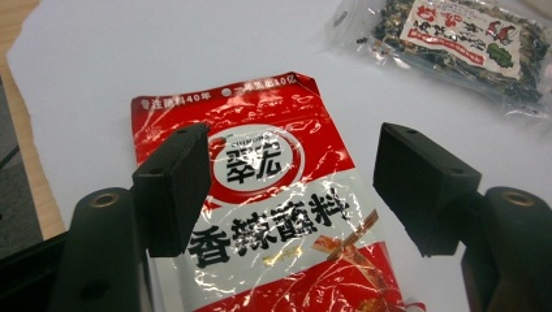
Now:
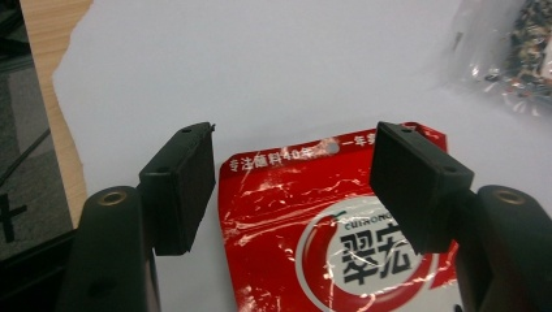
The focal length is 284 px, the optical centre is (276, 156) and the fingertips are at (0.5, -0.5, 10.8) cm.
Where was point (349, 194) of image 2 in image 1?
[236, 124]
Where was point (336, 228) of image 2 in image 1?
[224, 146]
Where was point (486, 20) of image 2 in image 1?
[364, 0]
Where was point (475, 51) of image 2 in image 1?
[353, 23]
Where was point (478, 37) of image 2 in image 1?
[356, 13]
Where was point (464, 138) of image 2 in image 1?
[339, 86]
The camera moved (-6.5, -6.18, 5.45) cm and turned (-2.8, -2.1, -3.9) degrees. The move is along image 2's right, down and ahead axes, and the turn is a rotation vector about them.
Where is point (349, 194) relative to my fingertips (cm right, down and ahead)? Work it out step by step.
Same point in image 1: (236, 124)
Lens distortion: small
Corrected for the turn = (236, 124) rotated by (2.8, 2.1, 3.9) degrees = (249, 108)
Shift in x = 249 - 349 = -100 px
Pixels from centre = 249 - 276 = -27 px
Depth = (focal length * move right - pixels from centre * move ahead) / shift = (284 * (-6.5) - (-27) * 5.45) / (-100) = (-1846 - (-147.15)) / (-100) = -1698.85 / (-100) = 17.0 cm
Right of the camera = (x - centre x) * depth / focal length = (349 - 276) * 17.0 / 284 = 4.4 cm
Down from the camera = (y - centre y) * depth / focal length = (194 - 156) * 17.0 / 284 = 2.3 cm
Offset = (right, down, depth) - fingertips = (4.4, 2.3, 17.0) - (0.5, -0.5, 10.8) = (3.9, 2.8, 6.2) cm
If I closed now, would that point be between the fingertips? no
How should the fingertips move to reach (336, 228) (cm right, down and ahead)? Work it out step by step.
Same point in image 1: (224, 146)
Lens distortion: small
Corrected for the turn = (224, 146) rotated by (2.8, 2.1, 3.9) degrees = (236, 129)
Shift in x = 236 - 336 = -100 px
Pixels from centre = 236 - 276 = -40 px
Depth = (focal length * move right - pixels from centre * move ahead) / shift = (284 * (-6.5) - (-40) * 5.45) / (-100) = (-1846 - (-218)) / (-100) = -1628 / (-100) = 16.3 cm
Right of the camera = (x - centre x) * depth / focal length = (336 - 276) * 16.3 / 284 = 3.4 cm
Down from the camera = (y - centre y) * depth / focal length = (228 - 156) * 16.3 / 284 = 4.1 cm
Offset = (right, down, depth) - fingertips = (3.4, 4.1, 16.3) - (0.5, -0.5, 10.8) = (2.9, 4.6, 5.5) cm
If I closed now, would that point be between the fingertips? no
